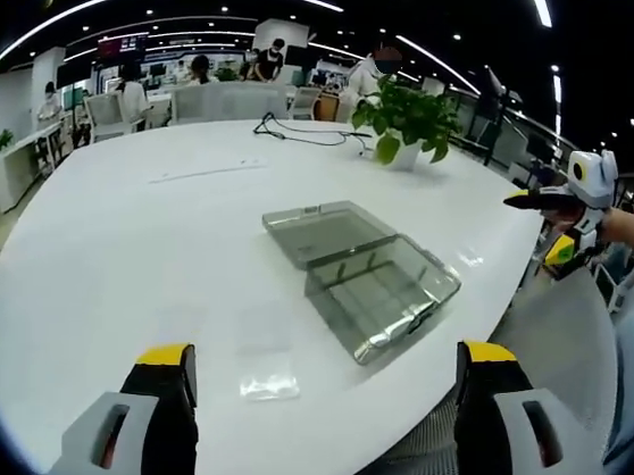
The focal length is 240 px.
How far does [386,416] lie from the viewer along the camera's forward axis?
0.164 m

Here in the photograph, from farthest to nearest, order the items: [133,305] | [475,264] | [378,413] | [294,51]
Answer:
[294,51] > [475,264] > [133,305] > [378,413]

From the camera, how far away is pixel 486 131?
1540mm

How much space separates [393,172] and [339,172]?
0.671ft

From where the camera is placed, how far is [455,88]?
3872mm

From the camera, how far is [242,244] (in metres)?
0.318

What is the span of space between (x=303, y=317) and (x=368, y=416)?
0.402 ft

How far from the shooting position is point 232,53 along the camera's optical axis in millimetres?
4046

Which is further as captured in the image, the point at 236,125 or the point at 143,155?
the point at 236,125

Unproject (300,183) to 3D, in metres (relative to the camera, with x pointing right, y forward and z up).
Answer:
(-0.035, 0.504, 0.116)

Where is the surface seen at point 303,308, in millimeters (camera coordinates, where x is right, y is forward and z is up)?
(-14, 253, -77)

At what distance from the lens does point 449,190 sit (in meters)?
0.683

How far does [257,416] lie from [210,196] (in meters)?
0.369

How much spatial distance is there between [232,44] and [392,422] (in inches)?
248.80

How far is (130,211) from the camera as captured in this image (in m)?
0.328

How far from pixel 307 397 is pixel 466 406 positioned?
15.1 cm

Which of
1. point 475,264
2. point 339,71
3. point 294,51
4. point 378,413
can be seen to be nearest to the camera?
point 378,413

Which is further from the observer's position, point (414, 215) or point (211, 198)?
point (414, 215)

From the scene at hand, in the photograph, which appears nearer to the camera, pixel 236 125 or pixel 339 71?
pixel 236 125

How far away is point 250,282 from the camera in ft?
0.883

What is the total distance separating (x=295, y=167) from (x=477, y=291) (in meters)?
0.480

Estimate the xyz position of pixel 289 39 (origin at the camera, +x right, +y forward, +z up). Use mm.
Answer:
(-663, 3983, 4445)

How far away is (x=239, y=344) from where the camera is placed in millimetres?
204
